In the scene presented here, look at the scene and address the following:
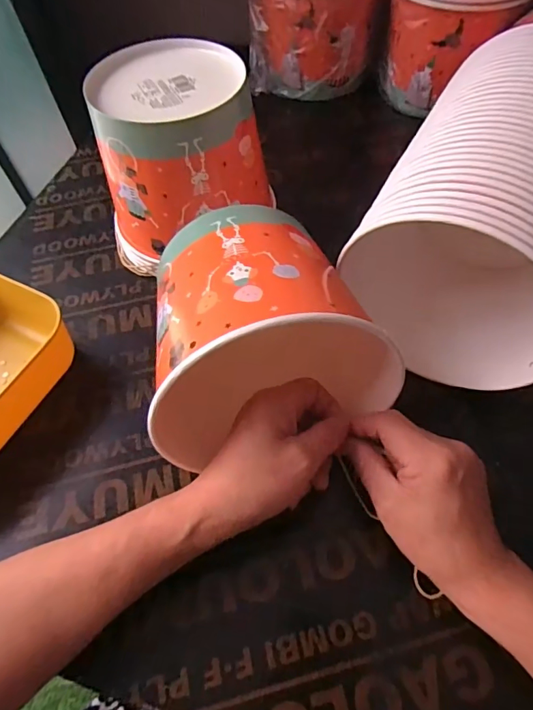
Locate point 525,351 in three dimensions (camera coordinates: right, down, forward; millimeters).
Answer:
(195, -3, 337)

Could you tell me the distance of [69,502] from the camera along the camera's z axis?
350mm

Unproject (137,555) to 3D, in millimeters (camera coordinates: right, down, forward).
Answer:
(-74, 115, 265)

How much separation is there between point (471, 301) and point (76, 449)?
1.118 ft

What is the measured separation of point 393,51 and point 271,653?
25.58 inches

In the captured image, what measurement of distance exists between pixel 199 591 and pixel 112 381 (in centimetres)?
18.6

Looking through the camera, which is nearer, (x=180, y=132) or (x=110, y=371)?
(x=180, y=132)

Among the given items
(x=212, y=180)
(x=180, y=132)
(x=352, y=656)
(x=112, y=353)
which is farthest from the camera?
(x=112, y=353)

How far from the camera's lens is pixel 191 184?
0.370 meters

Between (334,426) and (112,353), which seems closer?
(334,426)

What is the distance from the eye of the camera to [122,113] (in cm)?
34.6

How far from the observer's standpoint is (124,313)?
0.442 m

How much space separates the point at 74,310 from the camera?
1.452ft

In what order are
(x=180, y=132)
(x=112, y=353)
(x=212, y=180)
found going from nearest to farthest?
1. (x=180, y=132)
2. (x=212, y=180)
3. (x=112, y=353)

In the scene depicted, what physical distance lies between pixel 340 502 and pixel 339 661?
0.096 metres

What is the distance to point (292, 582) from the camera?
31.3cm

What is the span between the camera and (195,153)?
0.350 meters

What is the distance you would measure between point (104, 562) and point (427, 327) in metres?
0.288

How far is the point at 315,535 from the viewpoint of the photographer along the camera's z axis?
1.071ft

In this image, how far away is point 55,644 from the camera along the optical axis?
0.259 meters

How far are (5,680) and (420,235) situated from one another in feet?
1.301

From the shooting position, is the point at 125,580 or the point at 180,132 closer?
the point at 125,580

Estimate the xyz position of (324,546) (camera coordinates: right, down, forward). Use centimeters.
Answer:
(4.1, 13.4, 32.3)
